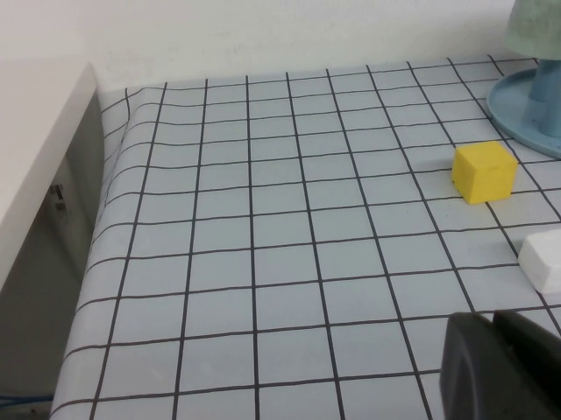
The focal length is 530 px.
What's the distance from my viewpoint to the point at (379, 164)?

21 inches

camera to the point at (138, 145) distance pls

23 inches

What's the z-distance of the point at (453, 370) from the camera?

4 inches

